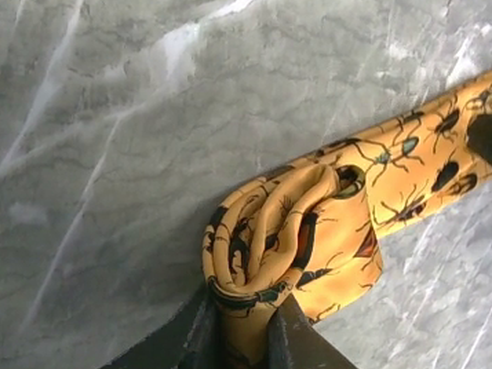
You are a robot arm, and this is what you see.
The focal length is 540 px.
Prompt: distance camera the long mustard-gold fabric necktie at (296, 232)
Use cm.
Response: ~14.1 centimetres

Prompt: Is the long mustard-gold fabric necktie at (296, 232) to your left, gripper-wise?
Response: no

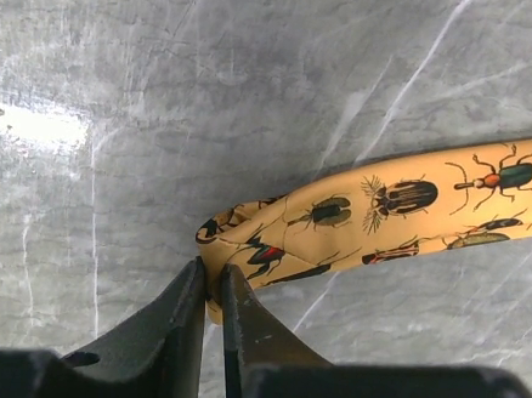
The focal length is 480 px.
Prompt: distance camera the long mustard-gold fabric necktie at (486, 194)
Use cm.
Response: ~16.6 centimetres

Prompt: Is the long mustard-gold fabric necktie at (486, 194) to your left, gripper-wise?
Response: no

